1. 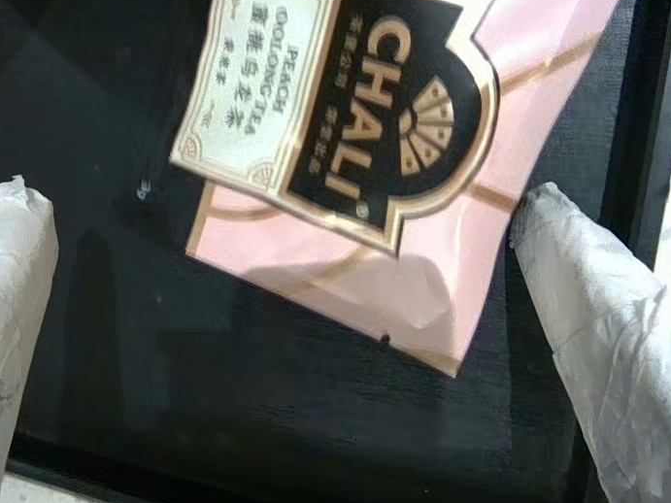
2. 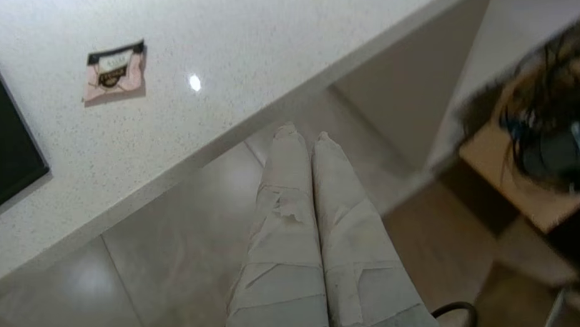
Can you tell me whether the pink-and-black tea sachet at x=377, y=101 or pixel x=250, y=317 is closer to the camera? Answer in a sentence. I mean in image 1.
In the depth comparison of the pink-and-black tea sachet at x=377, y=101 and pixel x=250, y=317, the closer one is the pink-and-black tea sachet at x=377, y=101.

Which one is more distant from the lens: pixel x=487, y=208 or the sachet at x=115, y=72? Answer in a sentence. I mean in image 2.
Comparing the sachet at x=115, y=72 and pixel x=487, y=208, the more distant object is pixel x=487, y=208.

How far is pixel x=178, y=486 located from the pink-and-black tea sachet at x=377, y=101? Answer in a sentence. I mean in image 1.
Pixel x=178, y=486 and the pink-and-black tea sachet at x=377, y=101 are 4.2 inches apart.

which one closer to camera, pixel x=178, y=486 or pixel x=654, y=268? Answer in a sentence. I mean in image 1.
Comparing pixel x=178, y=486 with pixel x=654, y=268, the nearer to the camera is pixel x=654, y=268.

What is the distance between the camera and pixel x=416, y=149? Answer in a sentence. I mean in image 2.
The image puts pixel x=416, y=149 at a depth of 48.6 inches.

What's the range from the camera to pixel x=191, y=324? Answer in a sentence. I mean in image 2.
Measured from the camera, pixel x=191, y=324 is 49.0 inches away.

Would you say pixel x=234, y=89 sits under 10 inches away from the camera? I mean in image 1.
yes

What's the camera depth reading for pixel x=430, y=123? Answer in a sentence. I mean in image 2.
The camera is separated from pixel x=430, y=123 by 42.0 inches.

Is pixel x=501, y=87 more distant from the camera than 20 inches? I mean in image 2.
yes

